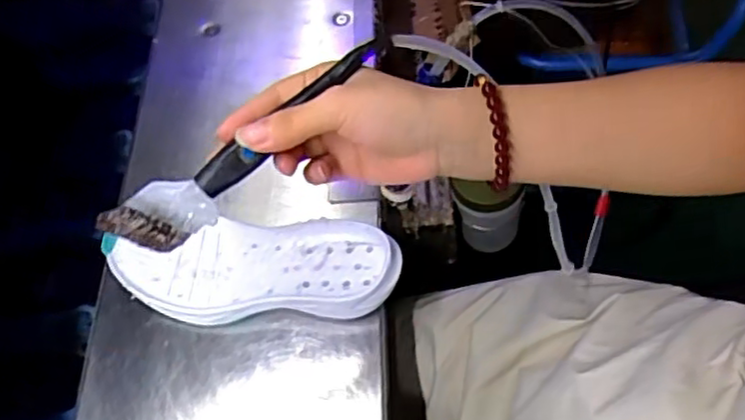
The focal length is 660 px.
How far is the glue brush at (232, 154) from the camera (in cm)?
35.3
